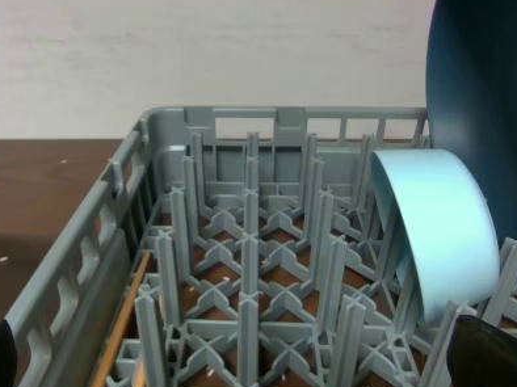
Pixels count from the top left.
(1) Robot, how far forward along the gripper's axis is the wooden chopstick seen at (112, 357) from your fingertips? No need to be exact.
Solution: Roughly 13 centimetres.
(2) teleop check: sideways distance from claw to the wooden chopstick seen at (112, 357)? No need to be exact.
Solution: Left: 8 centimetres.
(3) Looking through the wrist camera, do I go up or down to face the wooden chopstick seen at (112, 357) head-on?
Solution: Down.
